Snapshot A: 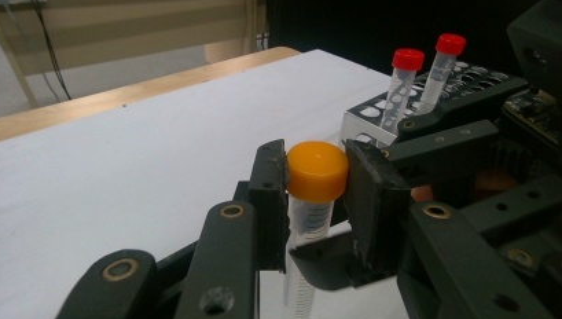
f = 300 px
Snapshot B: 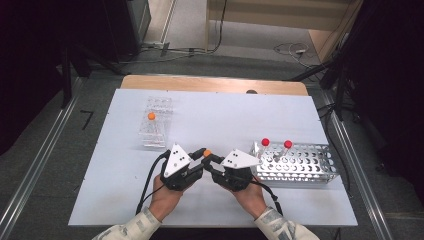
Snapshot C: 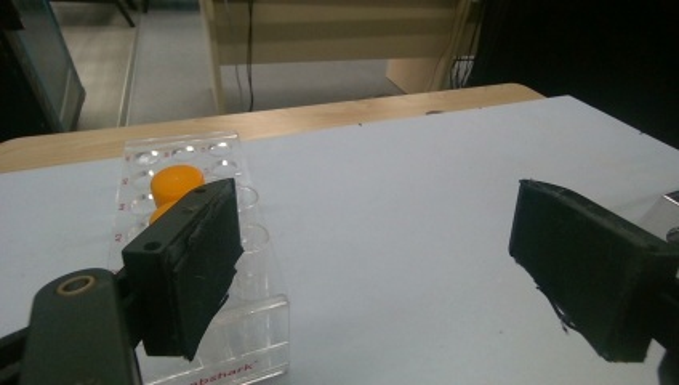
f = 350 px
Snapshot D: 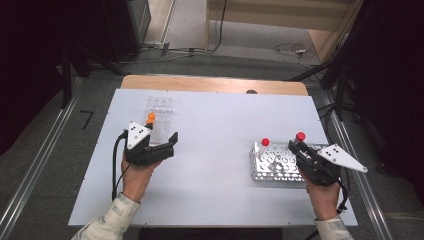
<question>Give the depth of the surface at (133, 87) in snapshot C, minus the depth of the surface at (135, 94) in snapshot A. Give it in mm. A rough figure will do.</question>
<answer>1495</answer>
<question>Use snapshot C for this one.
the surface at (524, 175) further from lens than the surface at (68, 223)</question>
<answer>yes</answer>
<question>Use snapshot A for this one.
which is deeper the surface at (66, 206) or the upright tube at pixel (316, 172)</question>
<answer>surface at (66, 206)</answer>
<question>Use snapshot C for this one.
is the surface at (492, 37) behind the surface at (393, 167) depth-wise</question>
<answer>yes</answer>
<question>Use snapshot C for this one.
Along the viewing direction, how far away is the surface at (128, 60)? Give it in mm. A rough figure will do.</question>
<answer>2259</answer>
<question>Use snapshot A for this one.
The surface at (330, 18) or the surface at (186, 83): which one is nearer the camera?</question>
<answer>surface at (186, 83)</answer>
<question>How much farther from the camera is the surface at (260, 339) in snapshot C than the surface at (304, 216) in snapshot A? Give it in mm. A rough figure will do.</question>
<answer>73</answer>
